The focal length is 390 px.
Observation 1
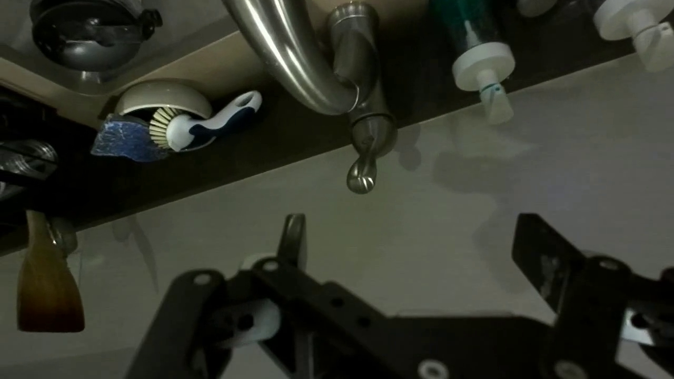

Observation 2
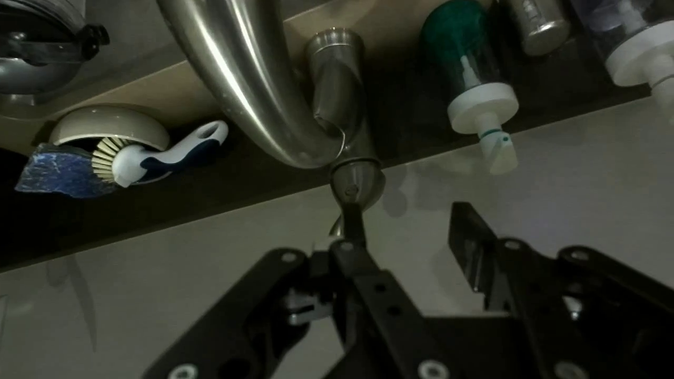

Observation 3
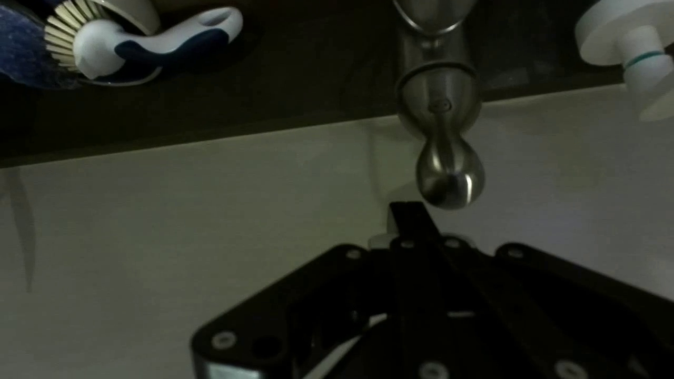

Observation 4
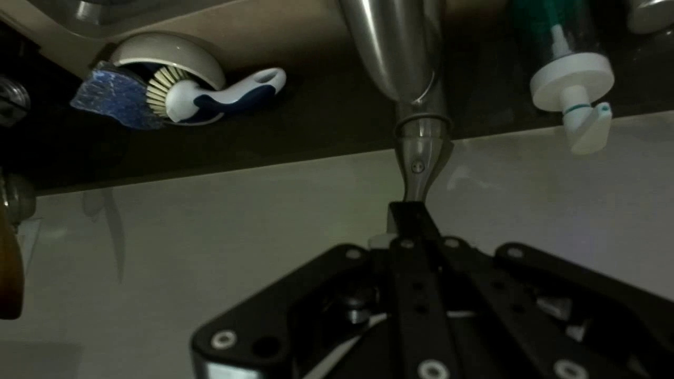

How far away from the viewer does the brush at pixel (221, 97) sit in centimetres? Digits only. 43.3
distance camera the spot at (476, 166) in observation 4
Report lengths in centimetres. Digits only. 40.9
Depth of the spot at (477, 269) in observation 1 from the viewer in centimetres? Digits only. 42.9
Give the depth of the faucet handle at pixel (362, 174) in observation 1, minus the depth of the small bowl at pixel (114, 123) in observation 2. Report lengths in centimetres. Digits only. -9.2
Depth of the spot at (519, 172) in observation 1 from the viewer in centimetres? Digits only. 43.6
